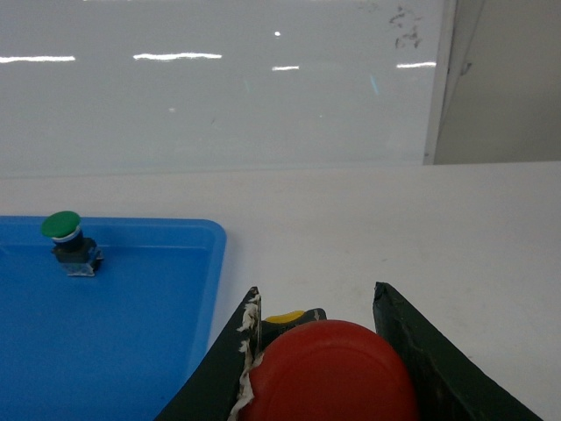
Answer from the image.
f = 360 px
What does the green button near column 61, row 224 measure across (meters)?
About 0.037 meters
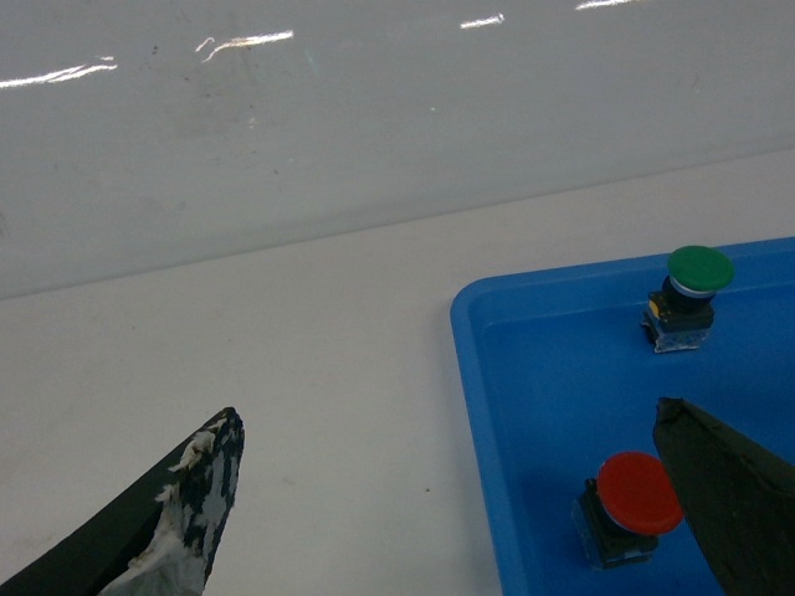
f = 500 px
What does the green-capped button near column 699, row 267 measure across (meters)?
About 0.038 meters
